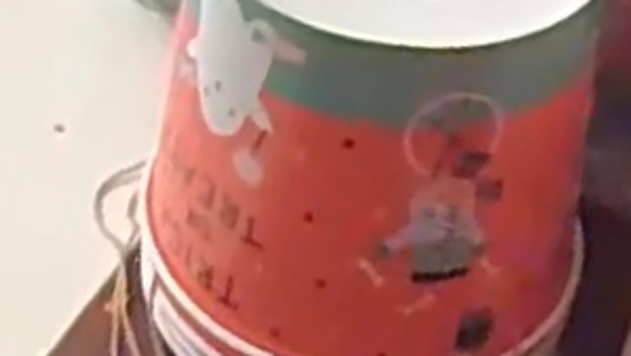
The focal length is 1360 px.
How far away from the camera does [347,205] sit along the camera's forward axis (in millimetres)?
421

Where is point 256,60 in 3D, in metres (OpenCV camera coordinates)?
(-0.018, -0.035, 0.405)

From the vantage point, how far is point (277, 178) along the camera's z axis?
0.421 meters

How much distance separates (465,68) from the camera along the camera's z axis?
1.298ft

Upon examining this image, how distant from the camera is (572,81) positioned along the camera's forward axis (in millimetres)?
428

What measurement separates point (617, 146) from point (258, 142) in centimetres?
23.6

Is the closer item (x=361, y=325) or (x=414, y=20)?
(x=414, y=20)

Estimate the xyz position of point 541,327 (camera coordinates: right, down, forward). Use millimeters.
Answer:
(78, 52, 489)

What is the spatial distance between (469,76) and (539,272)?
9.8cm

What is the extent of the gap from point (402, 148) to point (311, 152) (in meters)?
0.027

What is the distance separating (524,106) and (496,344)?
0.318ft

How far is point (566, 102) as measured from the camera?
43.3cm

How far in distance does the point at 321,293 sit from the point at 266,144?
2.28 inches

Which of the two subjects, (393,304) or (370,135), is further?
(393,304)

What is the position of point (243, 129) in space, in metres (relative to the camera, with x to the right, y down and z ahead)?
(-0.022, -0.015, 0.421)

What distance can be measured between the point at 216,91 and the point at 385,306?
0.089m

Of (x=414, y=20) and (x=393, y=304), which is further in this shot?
(x=393, y=304)

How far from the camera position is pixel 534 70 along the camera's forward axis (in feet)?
1.347

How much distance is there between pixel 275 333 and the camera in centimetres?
46.6

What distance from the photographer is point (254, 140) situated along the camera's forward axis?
16.51 inches

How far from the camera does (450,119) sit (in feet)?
1.320
